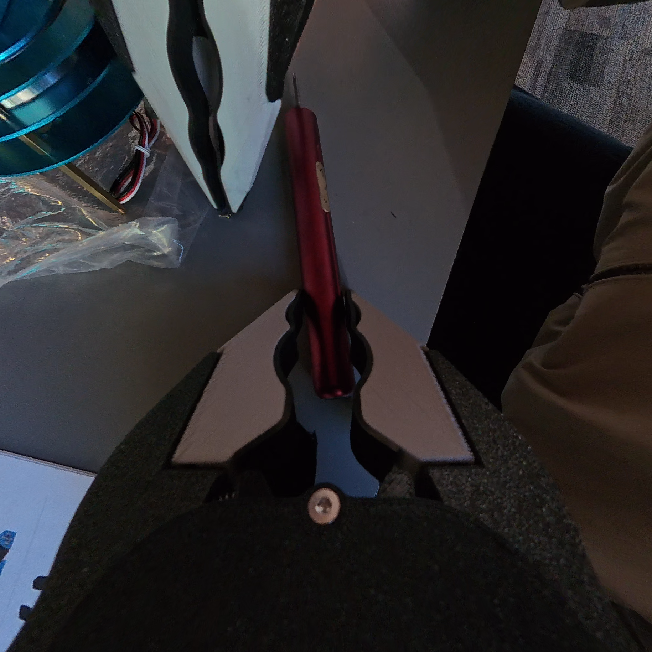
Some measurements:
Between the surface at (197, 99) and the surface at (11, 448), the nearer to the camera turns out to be the surface at (197, 99).
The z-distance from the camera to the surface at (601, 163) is 307 millimetres.
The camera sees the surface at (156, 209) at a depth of 174 millimetres.
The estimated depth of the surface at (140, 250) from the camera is 159 millimetres.
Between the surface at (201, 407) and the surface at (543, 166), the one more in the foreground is the surface at (201, 407).
